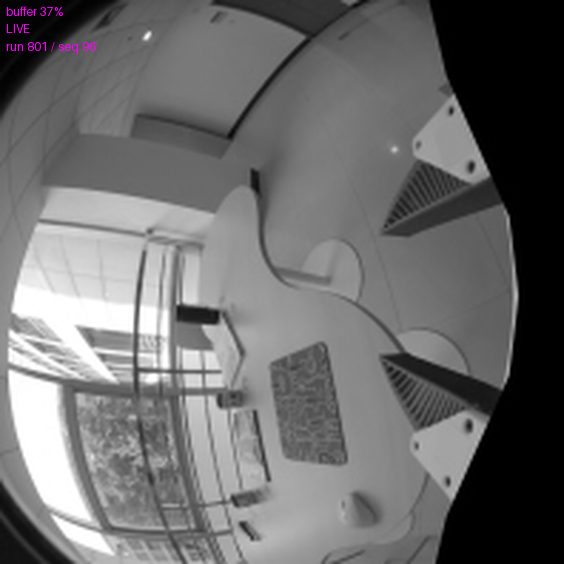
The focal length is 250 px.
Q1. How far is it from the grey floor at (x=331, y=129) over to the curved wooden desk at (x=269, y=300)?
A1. 1.8 meters

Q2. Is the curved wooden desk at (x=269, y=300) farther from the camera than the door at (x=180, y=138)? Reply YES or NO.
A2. NO

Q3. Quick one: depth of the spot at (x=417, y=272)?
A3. 1.1 meters

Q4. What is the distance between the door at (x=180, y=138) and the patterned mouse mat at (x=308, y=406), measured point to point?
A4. 5.5 meters

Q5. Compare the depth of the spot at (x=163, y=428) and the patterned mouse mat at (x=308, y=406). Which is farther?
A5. the spot at (x=163, y=428)

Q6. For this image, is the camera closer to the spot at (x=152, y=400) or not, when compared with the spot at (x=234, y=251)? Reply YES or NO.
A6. NO

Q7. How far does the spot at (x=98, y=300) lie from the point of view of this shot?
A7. 2.4 meters

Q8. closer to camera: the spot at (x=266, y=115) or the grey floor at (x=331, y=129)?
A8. the grey floor at (x=331, y=129)

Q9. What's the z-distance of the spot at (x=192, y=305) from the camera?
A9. 1.1 meters

